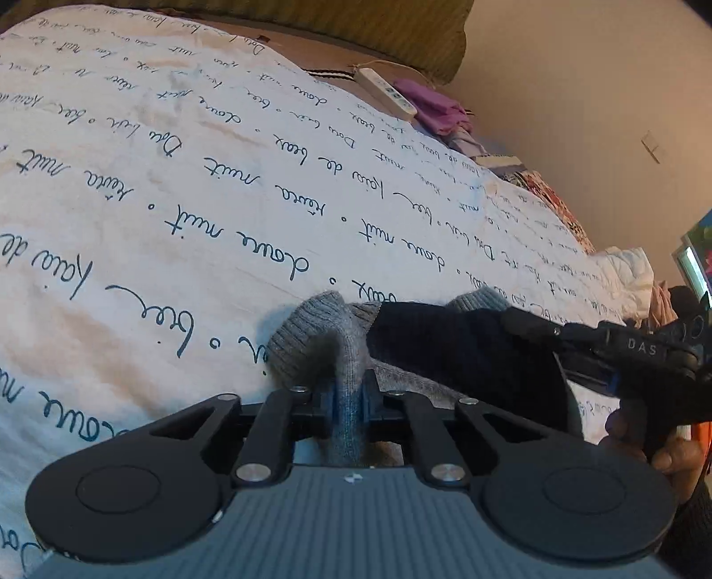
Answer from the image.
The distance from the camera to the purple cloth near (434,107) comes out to 696 millimetres.
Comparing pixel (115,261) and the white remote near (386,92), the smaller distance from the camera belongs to pixel (115,261).
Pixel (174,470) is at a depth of 55 millimetres.
